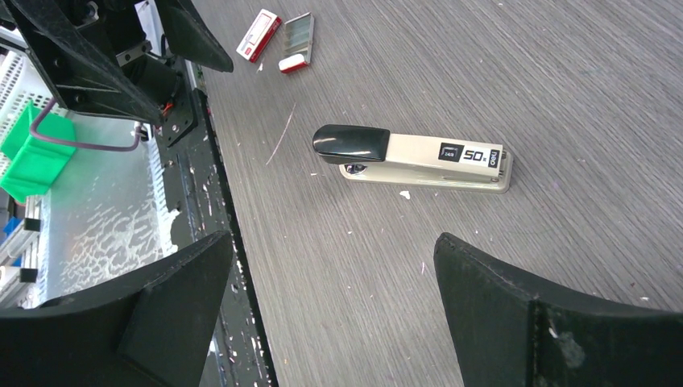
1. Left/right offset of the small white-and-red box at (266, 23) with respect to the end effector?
88 mm to the left
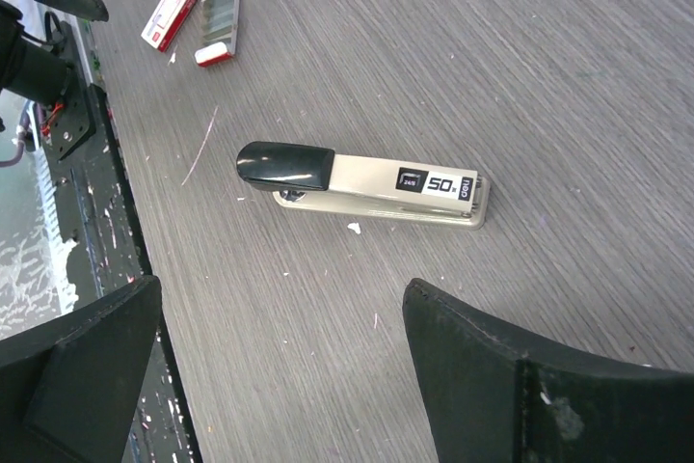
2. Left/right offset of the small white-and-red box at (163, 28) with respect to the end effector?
123 mm to the left
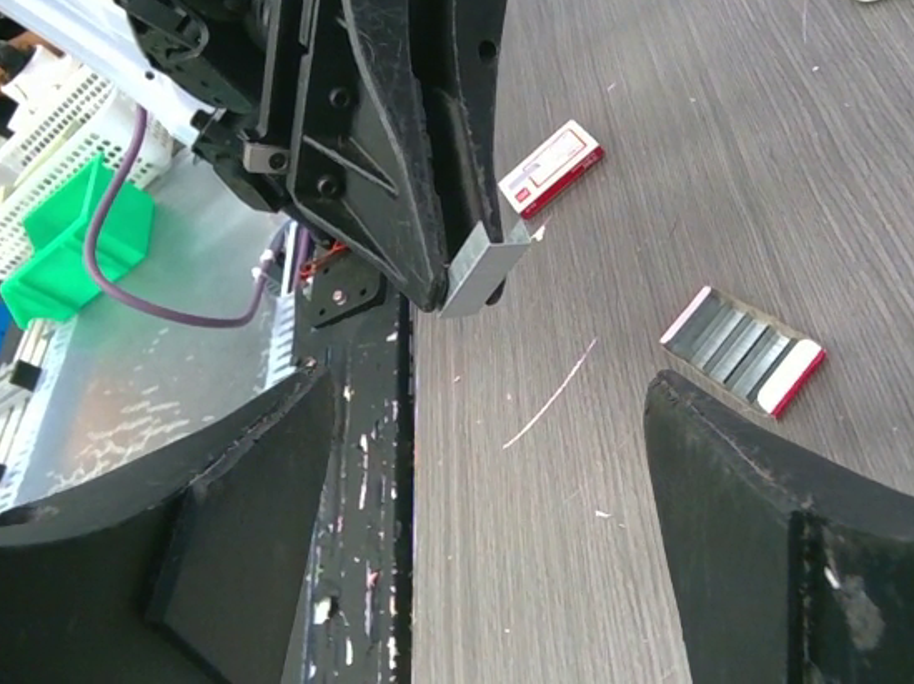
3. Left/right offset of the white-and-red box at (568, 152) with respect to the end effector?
50 mm to the right
